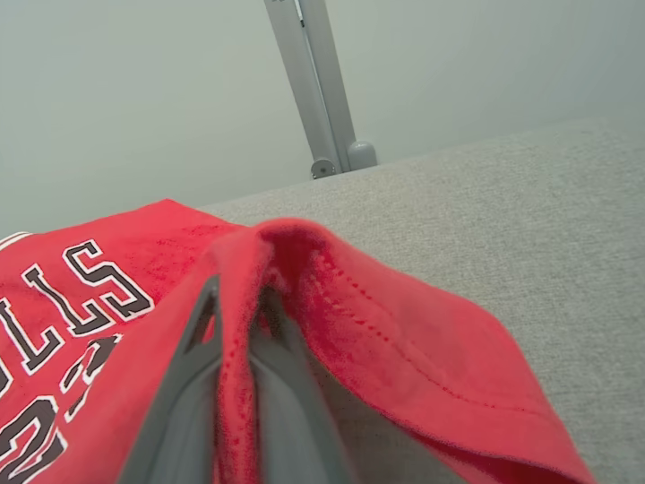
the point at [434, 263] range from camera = 10.4 inches.
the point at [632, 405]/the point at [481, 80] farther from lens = The point at [481, 80].
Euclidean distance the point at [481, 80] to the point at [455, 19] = 3.6 inches.
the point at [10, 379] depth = 8.5 inches.
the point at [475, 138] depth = 27.9 inches.
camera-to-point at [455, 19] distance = 24.1 inches.
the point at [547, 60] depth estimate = 25.3 inches.
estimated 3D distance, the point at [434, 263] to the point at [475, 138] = 19.7 inches.
